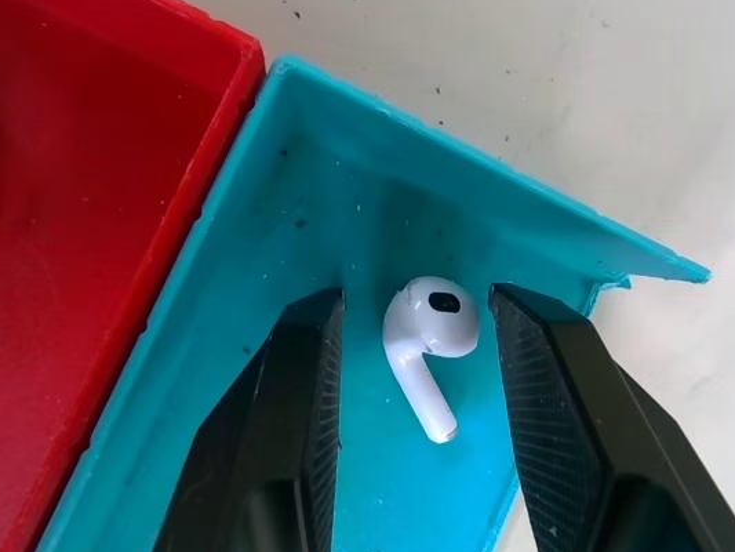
What's the distance to pixel (410, 140) from the camera position?
Answer: ~3.3 inches
Depth to pixel (538, 31), please.
Answer: ~4.6 inches
For this image, determine the depth of pixel (64, 40).
Answer: ~3.7 inches
Estimate how far from the lens pixel (406, 184) is.
Answer: ~4.3 inches
the depth at pixel (385, 414)?
Answer: ~4.5 inches
